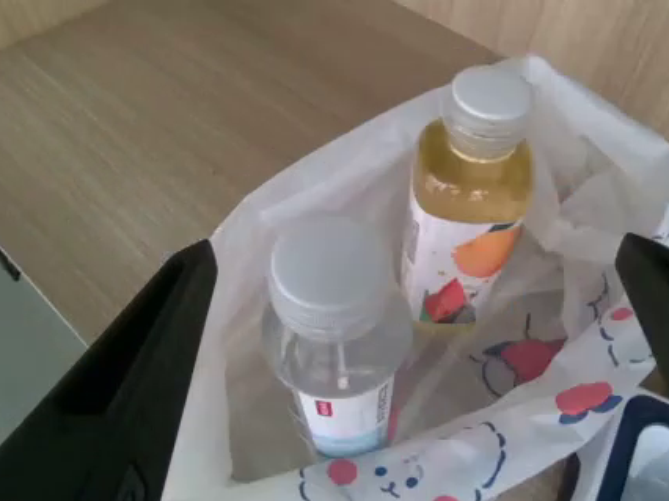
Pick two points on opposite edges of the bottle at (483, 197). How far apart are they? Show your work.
Actual size ≈ 5.9 cm
Endpoints: (412, 188), (528, 203)
Apparent size = √((528 - 412)² + (203 - 188)²) = 117 px
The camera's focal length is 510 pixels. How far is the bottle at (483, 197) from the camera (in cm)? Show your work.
Depth = focal length × actual size / apparent size = 510 × 5.9 / 117 = 25.7 cm
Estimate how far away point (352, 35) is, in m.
0.567
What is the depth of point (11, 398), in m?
1.055
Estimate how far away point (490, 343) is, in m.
0.340
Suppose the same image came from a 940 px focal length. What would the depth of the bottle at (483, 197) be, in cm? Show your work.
Depth = focal length × actual size / apparent size = 940 × 5.9 / 117 = 47.4 cm
